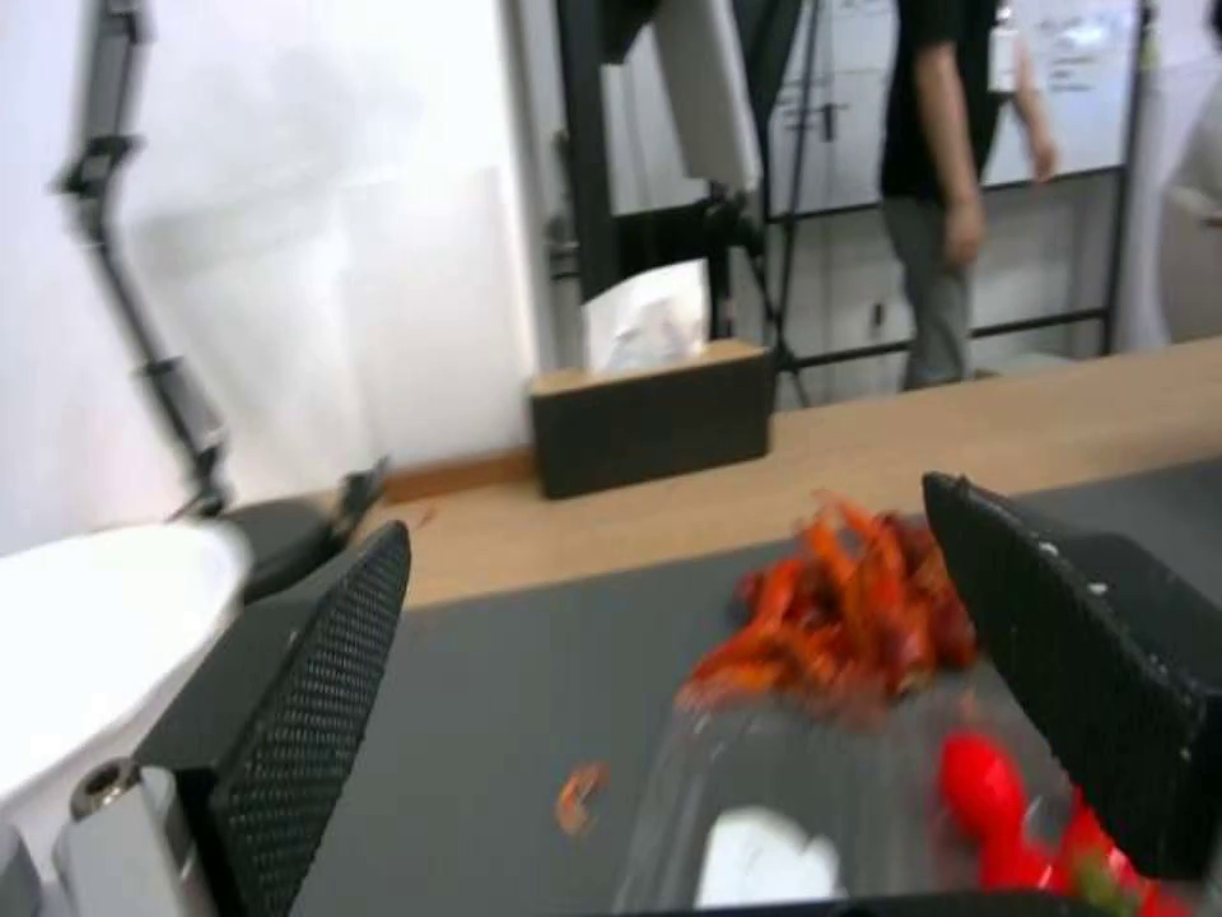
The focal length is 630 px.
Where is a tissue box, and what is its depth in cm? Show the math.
Position in the image: (609, 431)
Endpoints: (534, 439), (772, 394)
Span in the image = √((772 - 534)² + (439 - 394)²) = 242 px
Physical span ≈ 22.6 cm
Distance from the camera = focal length · physical span / span in the image = 630 · 22.6 / 242 = 58.8 cm
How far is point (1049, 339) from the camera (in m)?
2.85
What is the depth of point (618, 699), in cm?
34.3
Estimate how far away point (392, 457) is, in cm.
63.9
